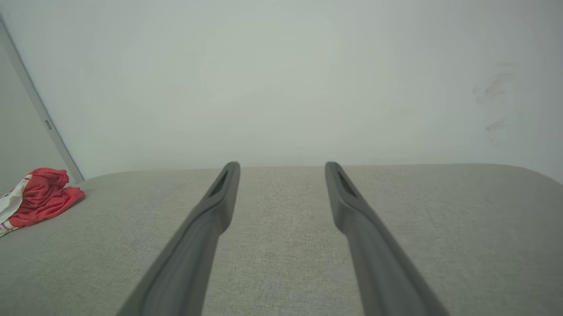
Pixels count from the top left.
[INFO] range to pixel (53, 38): 66 cm.
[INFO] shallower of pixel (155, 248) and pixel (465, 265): Pixel (465, 265).
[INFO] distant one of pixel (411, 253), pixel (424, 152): Pixel (424, 152).
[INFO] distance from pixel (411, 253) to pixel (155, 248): 33 cm.
